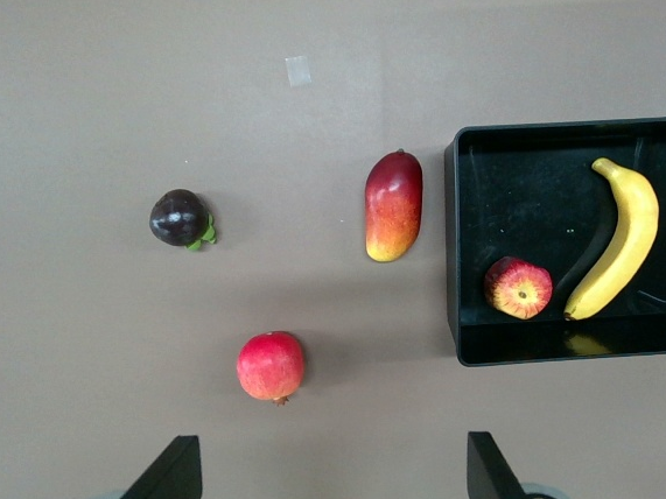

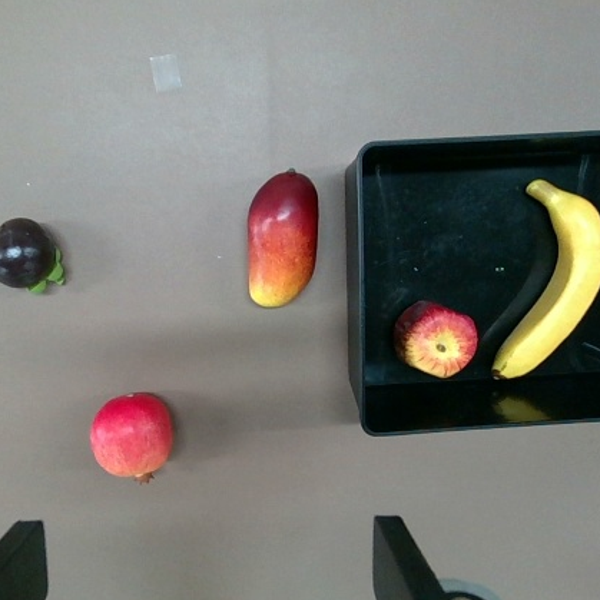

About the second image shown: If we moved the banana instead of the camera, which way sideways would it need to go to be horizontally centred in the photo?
left
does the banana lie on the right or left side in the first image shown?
right
